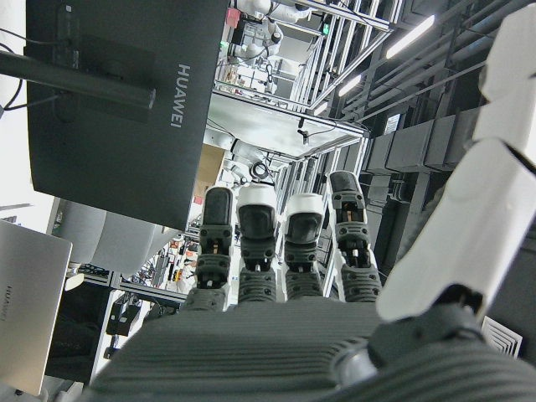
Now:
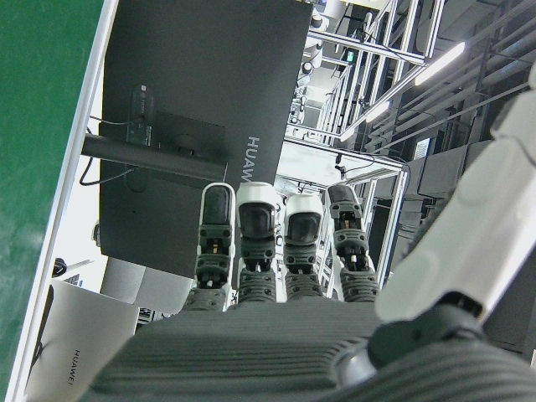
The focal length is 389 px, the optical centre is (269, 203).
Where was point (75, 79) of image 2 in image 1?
out of view
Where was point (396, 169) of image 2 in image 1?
[357, 135]
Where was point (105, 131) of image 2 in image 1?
[29, 51]
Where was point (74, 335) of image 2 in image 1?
[6, 270]
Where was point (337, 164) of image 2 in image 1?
[299, 128]
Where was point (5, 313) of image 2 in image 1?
out of view
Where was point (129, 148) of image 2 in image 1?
[49, 67]
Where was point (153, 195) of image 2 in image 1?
[83, 125]
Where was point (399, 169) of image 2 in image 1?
[361, 135]
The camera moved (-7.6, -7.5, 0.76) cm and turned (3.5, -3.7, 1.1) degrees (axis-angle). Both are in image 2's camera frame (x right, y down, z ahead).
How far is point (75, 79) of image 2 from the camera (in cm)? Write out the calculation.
Match in image 1: out of view, so can't triangulate
Depth by eye ≈ 23.3 cm
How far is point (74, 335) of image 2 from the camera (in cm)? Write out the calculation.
Match in image 1: (6, 270)
Lens distortion: small
Corrected for the turn = (6, 270) rotated by (-3.5, 3.7, -1.1) degrees = (40, 296)
Disparity in y = 296 - 335 = -39 px
Pixels from centre = 296 - 203 = 93 px
Depth = (focal length × move down - pixels from centre × move ahead) / disparity = (389 × (-7.5) - 93 × 0.76) / (-39) = (-2917.5 - 70.68) / (-39) = -2988.18 / (-39) = 76.6 cm
